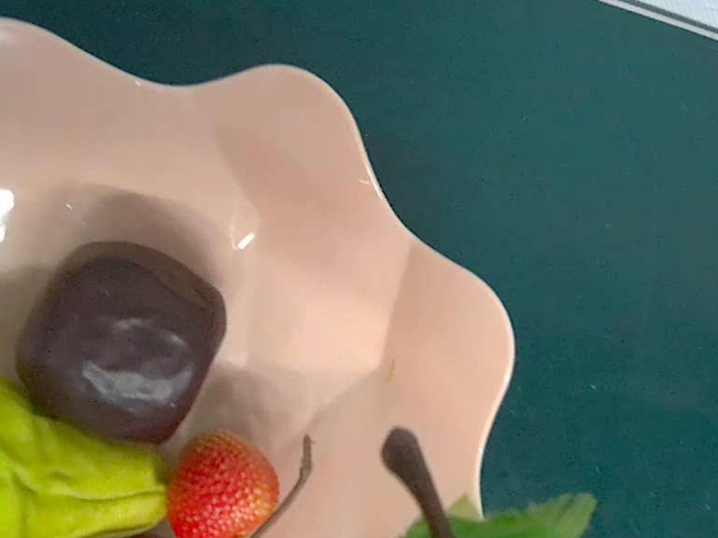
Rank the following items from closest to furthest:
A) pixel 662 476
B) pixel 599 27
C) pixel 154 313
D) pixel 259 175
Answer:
pixel 154 313
pixel 259 175
pixel 662 476
pixel 599 27

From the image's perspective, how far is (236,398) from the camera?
0.814ft

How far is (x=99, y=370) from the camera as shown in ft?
0.652

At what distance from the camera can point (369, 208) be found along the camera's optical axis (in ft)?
0.717

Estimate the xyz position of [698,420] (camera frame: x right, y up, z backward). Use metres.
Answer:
(0.160, -0.066, -0.272)

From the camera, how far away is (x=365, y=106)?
0.285 metres

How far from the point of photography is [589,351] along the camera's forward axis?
0.896 ft

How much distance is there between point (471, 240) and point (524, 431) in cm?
8.2

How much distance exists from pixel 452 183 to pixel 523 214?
35 mm

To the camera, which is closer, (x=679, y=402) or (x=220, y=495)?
(x=220, y=495)

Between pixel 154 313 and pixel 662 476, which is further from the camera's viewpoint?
pixel 662 476

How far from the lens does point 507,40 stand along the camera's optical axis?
0.297 meters

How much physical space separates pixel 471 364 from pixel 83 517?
0.130m

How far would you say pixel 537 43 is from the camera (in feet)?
0.981

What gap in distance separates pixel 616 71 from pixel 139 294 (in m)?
0.239

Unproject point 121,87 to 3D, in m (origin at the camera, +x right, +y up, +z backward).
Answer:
(-0.074, 0.054, -0.217)

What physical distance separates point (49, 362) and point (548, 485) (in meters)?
0.193

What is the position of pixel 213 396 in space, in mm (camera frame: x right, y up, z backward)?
(-53, -46, -248)

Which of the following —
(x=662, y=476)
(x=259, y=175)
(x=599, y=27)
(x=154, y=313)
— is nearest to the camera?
(x=154, y=313)

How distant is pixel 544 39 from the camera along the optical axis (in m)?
0.300

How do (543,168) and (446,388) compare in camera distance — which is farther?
(543,168)

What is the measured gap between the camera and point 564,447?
0.867 feet

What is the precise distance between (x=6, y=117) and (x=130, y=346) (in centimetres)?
7.9
